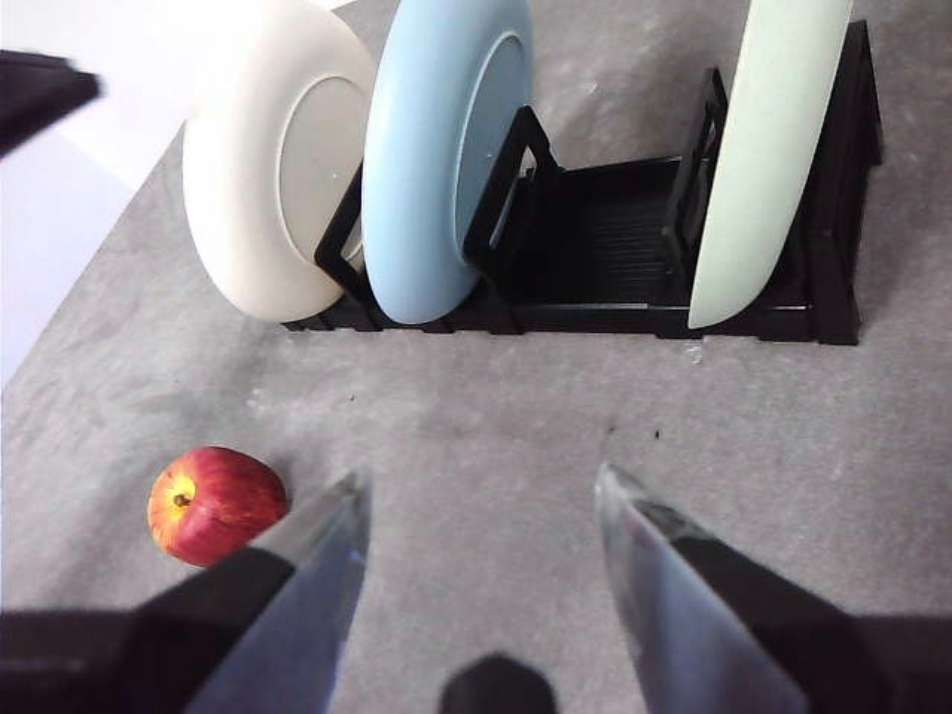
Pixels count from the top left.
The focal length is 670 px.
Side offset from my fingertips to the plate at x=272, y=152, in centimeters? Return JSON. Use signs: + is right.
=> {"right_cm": -11.9}
